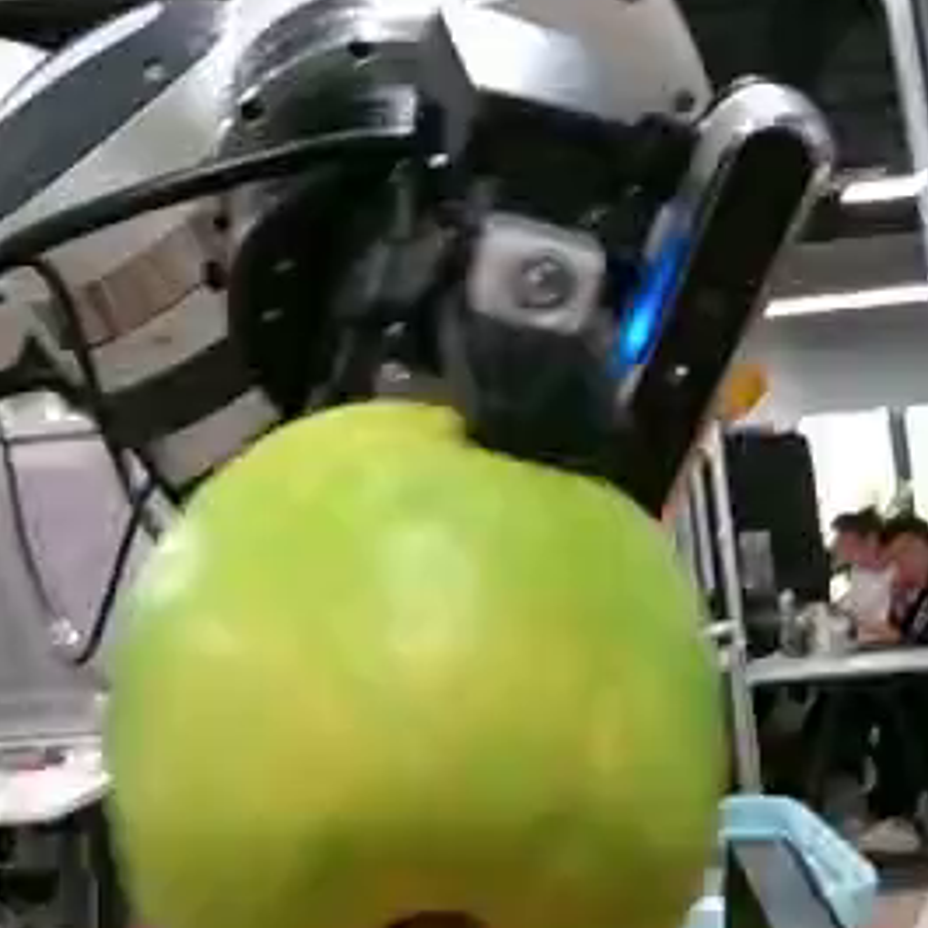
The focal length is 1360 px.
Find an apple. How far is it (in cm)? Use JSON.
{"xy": [421, 758], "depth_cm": 14.4}
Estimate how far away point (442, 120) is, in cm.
25.1
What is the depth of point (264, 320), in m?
0.27
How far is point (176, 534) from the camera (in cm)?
17.3
